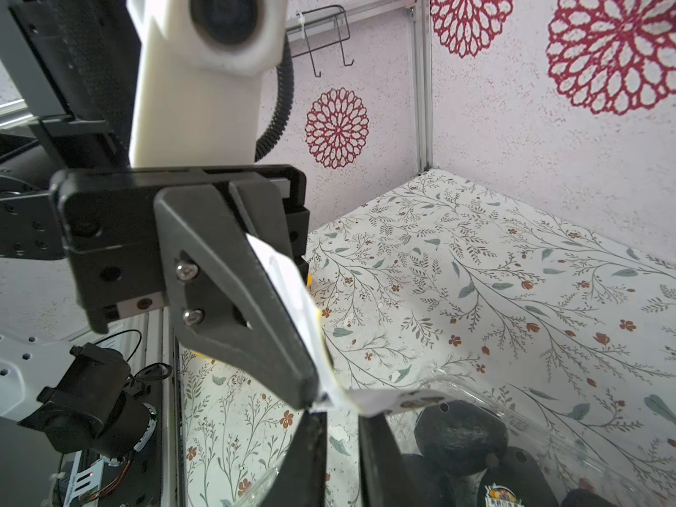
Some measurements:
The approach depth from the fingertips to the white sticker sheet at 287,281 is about 7 millimeters.
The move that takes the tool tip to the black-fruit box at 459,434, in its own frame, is 105 millimeters right, 171 millimeters down and 100 millimeters forward.
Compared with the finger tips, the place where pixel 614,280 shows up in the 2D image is higher.
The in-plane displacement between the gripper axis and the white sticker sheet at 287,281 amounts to 17 millimeters left and 43 millimeters up.
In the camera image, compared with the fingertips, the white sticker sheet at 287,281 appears higher.
